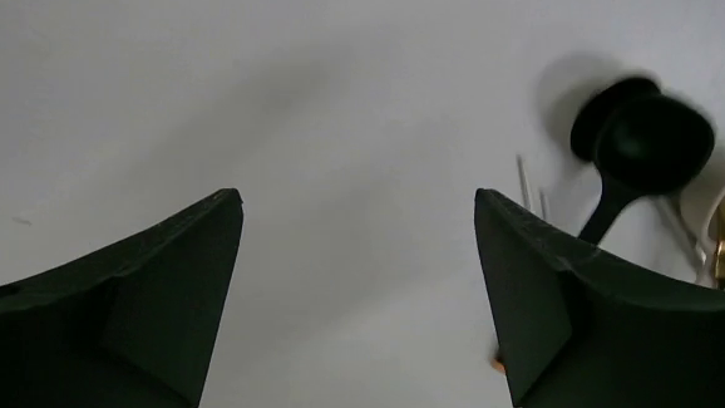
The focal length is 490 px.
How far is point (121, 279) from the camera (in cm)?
8.1
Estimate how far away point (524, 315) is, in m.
0.10
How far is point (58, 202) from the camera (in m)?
0.25
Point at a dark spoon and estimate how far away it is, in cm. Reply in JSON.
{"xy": [655, 142], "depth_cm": 21.9}
